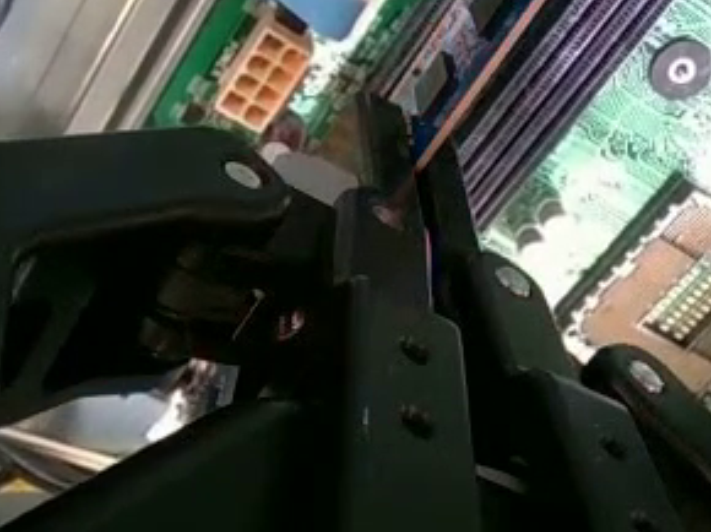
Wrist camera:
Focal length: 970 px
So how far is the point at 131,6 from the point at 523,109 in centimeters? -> Around 7.8 centimetres
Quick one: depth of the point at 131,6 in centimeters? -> Around 18.6 centimetres
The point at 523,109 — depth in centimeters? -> Around 17.9 centimetres
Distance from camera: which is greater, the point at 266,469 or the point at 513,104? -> The point at 513,104
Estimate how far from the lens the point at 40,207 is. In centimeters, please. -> Around 8.6 centimetres
